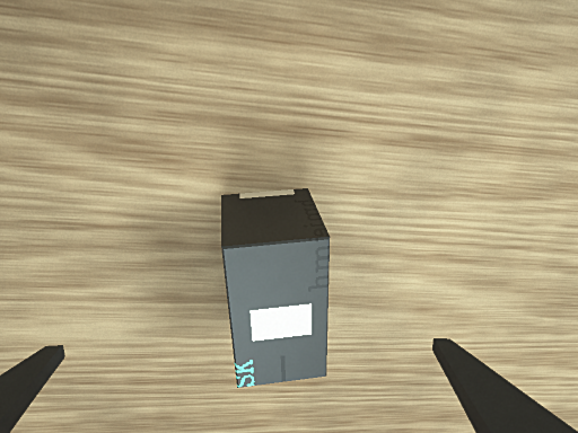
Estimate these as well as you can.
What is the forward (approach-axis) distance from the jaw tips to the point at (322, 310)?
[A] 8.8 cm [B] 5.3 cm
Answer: [B] 5.3 cm
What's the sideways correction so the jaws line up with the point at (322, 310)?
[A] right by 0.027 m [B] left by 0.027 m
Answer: [A] right by 0.027 m
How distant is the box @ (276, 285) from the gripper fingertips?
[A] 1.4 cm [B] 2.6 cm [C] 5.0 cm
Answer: [C] 5.0 cm
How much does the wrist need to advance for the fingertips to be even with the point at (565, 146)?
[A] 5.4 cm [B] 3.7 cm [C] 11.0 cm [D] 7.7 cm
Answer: [C] 11.0 cm
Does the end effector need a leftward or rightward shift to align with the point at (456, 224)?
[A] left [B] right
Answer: [B] right
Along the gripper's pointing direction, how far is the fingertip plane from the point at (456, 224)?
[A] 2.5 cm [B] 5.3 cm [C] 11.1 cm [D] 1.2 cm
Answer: [C] 11.1 cm
